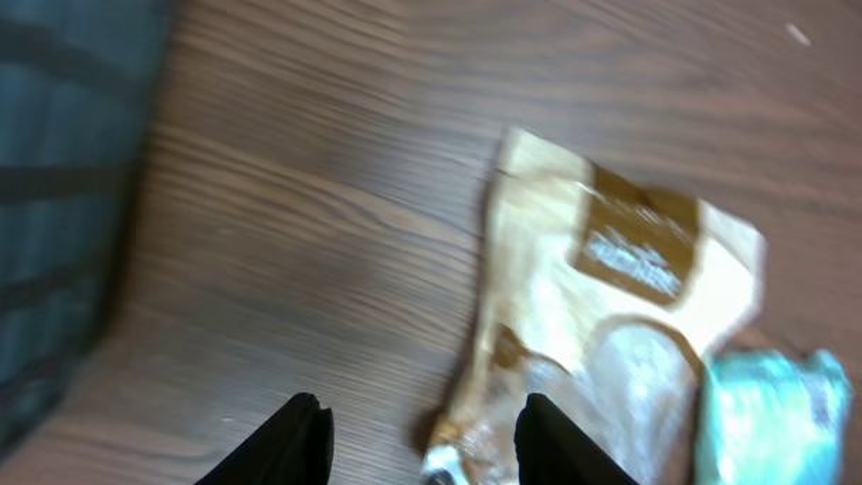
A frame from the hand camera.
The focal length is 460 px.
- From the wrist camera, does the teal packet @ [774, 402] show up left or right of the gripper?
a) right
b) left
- a
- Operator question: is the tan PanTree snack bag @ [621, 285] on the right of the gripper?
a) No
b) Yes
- b
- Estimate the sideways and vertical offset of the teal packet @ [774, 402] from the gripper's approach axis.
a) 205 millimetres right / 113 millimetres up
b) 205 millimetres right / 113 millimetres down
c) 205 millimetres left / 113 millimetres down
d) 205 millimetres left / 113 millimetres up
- b
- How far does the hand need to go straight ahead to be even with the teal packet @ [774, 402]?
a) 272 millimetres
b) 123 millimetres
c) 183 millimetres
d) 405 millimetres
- b
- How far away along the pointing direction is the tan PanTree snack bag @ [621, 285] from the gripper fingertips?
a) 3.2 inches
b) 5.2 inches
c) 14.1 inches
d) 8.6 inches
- b
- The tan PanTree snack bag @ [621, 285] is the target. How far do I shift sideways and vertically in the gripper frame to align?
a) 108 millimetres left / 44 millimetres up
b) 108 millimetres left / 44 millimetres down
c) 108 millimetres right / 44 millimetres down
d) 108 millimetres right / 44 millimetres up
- c
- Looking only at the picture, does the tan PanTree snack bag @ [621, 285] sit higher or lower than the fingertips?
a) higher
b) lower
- a
